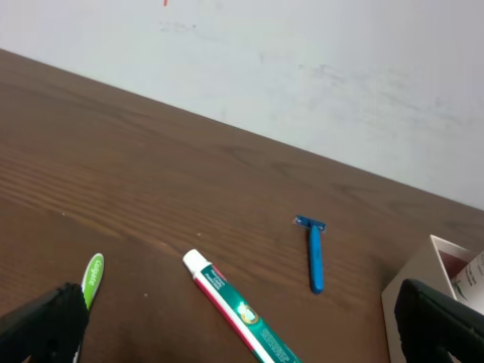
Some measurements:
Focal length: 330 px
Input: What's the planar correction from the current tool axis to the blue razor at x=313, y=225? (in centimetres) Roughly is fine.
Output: 10 cm to the right, then 15 cm down
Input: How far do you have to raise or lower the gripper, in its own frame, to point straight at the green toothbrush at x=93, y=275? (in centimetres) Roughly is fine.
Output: 11 cm down
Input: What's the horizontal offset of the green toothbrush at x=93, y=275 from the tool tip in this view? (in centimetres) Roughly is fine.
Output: 11 cm to the left
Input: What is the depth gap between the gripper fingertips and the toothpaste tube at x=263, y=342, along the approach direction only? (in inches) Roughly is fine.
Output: around 4 in
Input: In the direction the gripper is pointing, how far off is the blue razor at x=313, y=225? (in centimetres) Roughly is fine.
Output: around 27 cm
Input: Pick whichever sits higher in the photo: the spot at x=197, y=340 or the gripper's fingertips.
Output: the gripper's fingertips
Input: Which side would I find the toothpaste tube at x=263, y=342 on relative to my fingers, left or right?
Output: right
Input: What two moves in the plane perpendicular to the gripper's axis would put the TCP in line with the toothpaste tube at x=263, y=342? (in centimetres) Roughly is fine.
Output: 2 cm to the right, then 15 cm down
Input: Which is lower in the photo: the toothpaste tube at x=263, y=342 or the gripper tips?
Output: the toothpaste tube at x=263, y=342
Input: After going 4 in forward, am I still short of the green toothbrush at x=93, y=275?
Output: yes
